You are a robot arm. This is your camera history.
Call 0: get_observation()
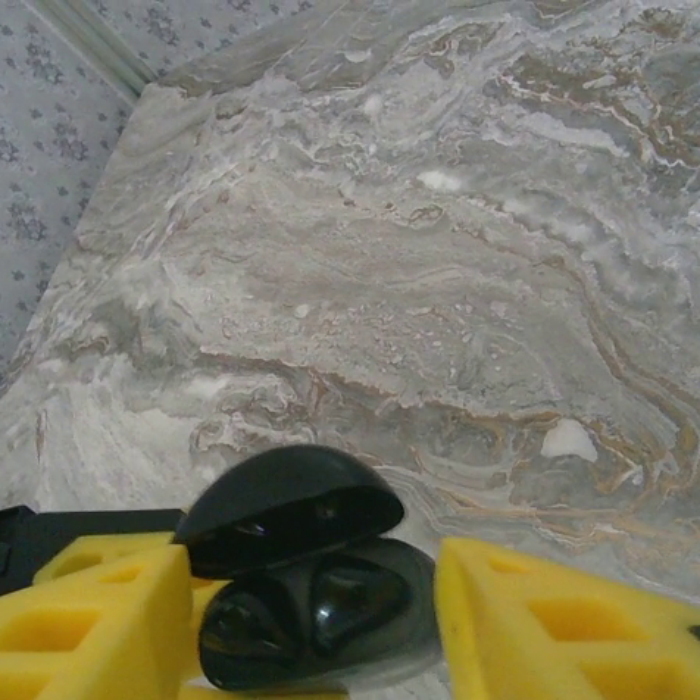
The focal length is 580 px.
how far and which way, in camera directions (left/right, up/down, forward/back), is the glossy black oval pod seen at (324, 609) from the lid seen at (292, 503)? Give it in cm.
0.5 right / 1.7 down / 0.0 forward
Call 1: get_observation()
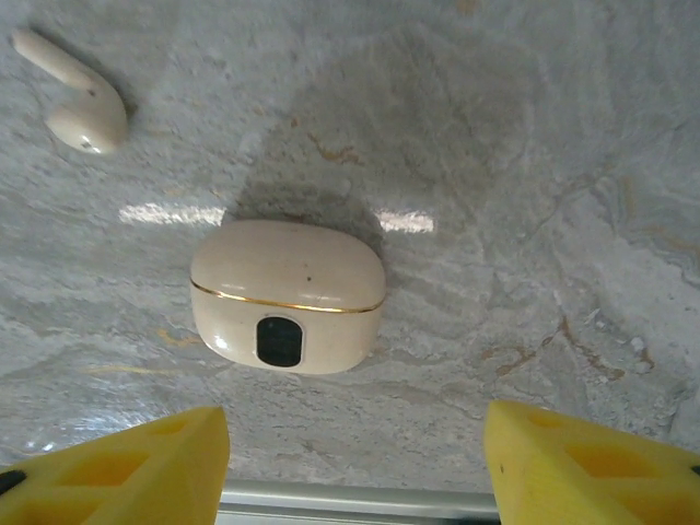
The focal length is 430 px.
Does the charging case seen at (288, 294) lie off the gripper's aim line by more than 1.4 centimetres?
yes
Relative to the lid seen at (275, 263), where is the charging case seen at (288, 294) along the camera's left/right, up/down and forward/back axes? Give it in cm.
0.3 right / 0.8 down / 0.0 back
